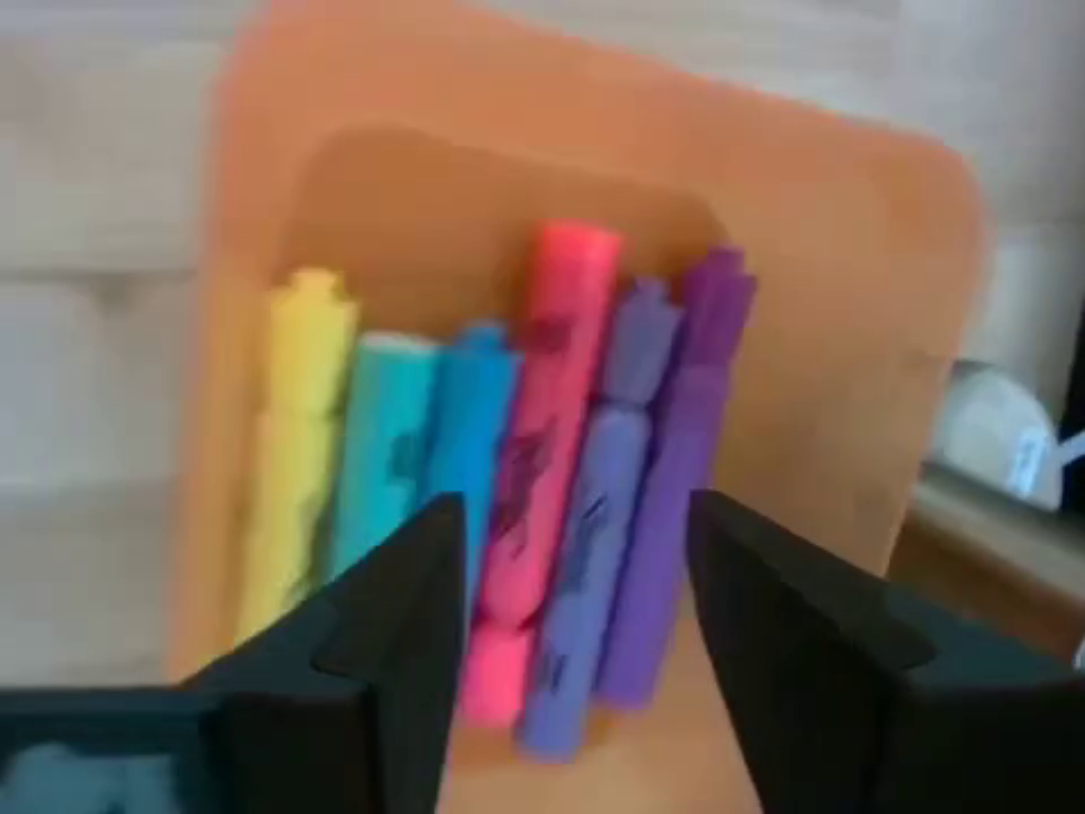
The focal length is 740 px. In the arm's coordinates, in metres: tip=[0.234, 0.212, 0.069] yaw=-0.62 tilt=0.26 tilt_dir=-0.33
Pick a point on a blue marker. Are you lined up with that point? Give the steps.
Blue marker: at (471, 394)
Going straight down, the gripper lands at: (504, 414)
Offset right in the image ≈ -0.007 m
Offset up in the image ≈ 0.005 m
Image right, in the arm's axes = (cos(yaw), sin(yaw)) = (cos(-0.62), sin(-0.62)) = (0.814, -0.581)
Image up, in the arm's axes = (-sin(yaw), cos(yaw)) = (0.581, 0.814)
Move = offset right × image right + offset up × image up = -0.007 × (0.814, -0.581) + 0.005 × (0.581, 0.814) = (-0.003, 0.008) m
New position = tip + move = (0.234, 0.212) + (-0.003, 0.008) = (0.231, 0.220) m
Distance to move = √((-0.003)² + 0.008²) = 0.009 m
Lined up (within 0.02 m)? 0.009 < 0.02, so yes
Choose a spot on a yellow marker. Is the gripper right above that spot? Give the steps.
Yellow marker: at (310, 308)
Going straight down, the gripper lands at: (504, 414)
Offset right in the image ≈ -0.040 m
Offset up in the image ≈ 0.025 m
Image right, in the arm's axes = (cos(yaw), sin(yaw)) = (cos(-0.62), sin(-0.62)) = (0.814, -0.581)
Image up, in the arm's axes = (-sin(yaw), cos(yaw)) = (0.581, 0.814)
Move = offset right × image right + offset up × image up = -0.040 × (0.814, -0.581) + 0.025 × (0.581, 0.814) = (-0.018, 0.044) m
New position = tip + move = (0.234, 0.212) + (-0.018, 0.044) = (0.216, 0.256) m
Distance to move = √((-0.018)² + 0.044²) = 0.048 m
Lined up (within 0.02 m)? 0.048 ≥ 0.02, so no
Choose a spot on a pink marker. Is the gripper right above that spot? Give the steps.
Pink marker: at (578, 248)
Going straight down, the gripper lands at: (504, 414)
Offset right in the image ≈ 0.017 m
Offset up in the image ≈ 0.036 m
Image right, in the arm's axes = (cos(yaw), sin(yaw)) = (cos(-0.62), sin(-0.62)) = (0.814, -0.581)
Image up, in the arm's axes = (-sin(yaw), cos(yaw)) = (0.581, 0.814)
Move = offset right × image right + offset up × image up = 0.017 × (0.814, -0.581) + 0.036 × (0.581, 0.814) = (0.035, 0.019) m
New position = tip + move = (0.234, 0.212) + (0.035, 0.019) = (0.269, 0.231) m
Distance to move = √(0.035² + 0.019²) = 0.040 m
Lined up (within 0.02 m)? 0.040 ≥ 0.02, so no
